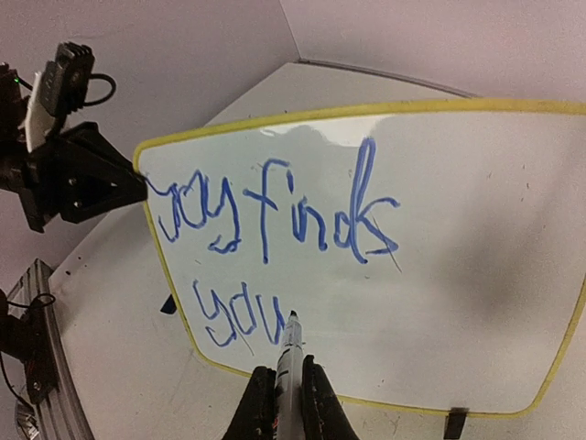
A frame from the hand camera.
Q1. Report the point-to-point distance between point (146, 424) and the marker seen at (290, 352). I need it in m. Tell me briefly.
A1. Just about 0.288 meters.

Q2. Using depth, how far is point (339, 382) from point (235, 247)? I need it in m. Tell me briefly.
A2. Close to 0.129 meters.

Q3. Quick one: depth of point (281, 157)? I need it in m. Tell me briefly.
A3. Roughly 0.170 meters from the viewpoint.

Q4. Could you estimate how far the marker seen at (290, 352) is from the camera? I need it in m. Tell me briefly.
A4. Maybe 0.110 meters.

Q5. Is point (197, 253) more distant from the camera than 0.3 meters? True or false?
A5. false

Q6. Work out whether point (339, 382) or point (333, 104) is the more distant one. Tell me briefly.
A6. Point (333, 104) is more distant.

Q7. From the camera's point of view, is point (146, 424) or point (235, 247) farther away? Tell me briefly.
A7. Point (146, 424), I'd say.

Q8. Estimate depth: point (81, 284). I need it in m. Tell me briefly.
A8. Approximately 0.453 meters.

